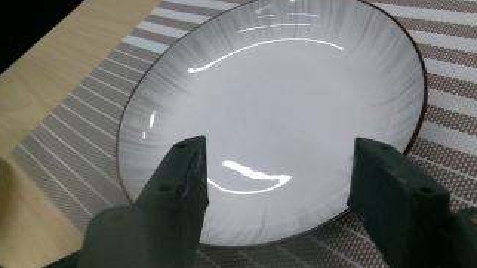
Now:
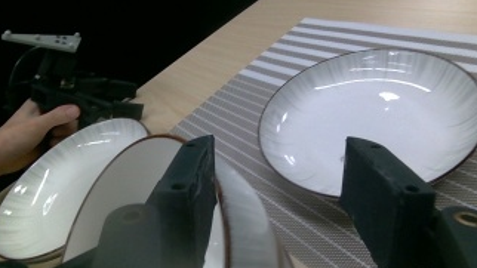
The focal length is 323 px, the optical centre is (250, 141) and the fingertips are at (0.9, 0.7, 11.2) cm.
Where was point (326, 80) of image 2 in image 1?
[221, 45]
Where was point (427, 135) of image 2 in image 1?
[348, 117]
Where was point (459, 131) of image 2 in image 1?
[390, 108]
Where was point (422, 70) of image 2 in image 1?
[341, 20]
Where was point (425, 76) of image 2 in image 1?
[346, 28]
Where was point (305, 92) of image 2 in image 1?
[192, 65]
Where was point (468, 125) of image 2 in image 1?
[401, 99]
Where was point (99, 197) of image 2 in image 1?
out of view
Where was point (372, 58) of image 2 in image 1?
[267, 10]
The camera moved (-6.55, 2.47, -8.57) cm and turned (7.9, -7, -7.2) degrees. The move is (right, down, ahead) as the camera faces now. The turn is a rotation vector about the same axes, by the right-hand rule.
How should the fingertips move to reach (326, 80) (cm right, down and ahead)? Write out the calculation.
Same point in image 1: (221, 45)
Lens distortion: small
Without the rotation = (221, 45) rotated by (-7.9, 7, 7.2) degrees = (270, 92)
Parallax in x = 270 − 326 = -56 px
Pixels from centre = 270 − 250 = 20 px
Depth = (focal length × move right − pixels from centre × move ahead) ÷ parallax = (323 × (-6.55) − 20 × (-8.57)) ÷ (-56) = (-2115.65 − (-171.4)) ÷ (-56) = -1944.25 ÷ (-56) = 34.7 cm
Right of the camera = (x − centre x) × depth ÷ focal length = (326 − 250) × 34.7 ÷ 323 = 8.2 cm
Down from the camera = (y − centre y) × depth ÷ focal length = (80 − 141) × 34.7 ÷ 323 = -6.6 cm
Offset = (right, down, depth) − fingertips = (8.2, -6.6, 34.7) − (0.9, 0.7, 11.2) = (7.3, -7.3, 23.5) cm
Would the fingertips close on that exact spot? no
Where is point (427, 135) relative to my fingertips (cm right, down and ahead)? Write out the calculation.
Same point in image 1: (348, 117)
Lens distortion: small
Without the rotation = (348, 117) rotated by (-7.9, 7, 7.2) degrees = (393, 177)
Parallax in y = 177 − 135 = 42 px
Pixels from centre = 177 − 141 = 36 px
Depth = (focal length × move down − pixels from centre × move ahead) ÷ parallax = (323 × 2.47 − 36 × (-8.57)) ÷ 42 = (797.81 − (-308.52)) ÷ 42 = 1106.33 ÷ 42 = 26.3 cm
Right of the camera = (x − centre x) × depth ÷ focal length = (427 − 250) × 26.3 ÷ 323 = 14.4 cm
Down from the camera = (y − centre y) × depth ÷ focal length = (135 − 141) × 26.3 ÷ 323 = -0.5 cm
Offset = (right, down, depth) − fingertips = (14.4, -0.5, 26.3) − (0.9, 0.7, 11.2) = (13.5, -1.2, 15.1) cm
Would the fingertips close on that exact spot? no
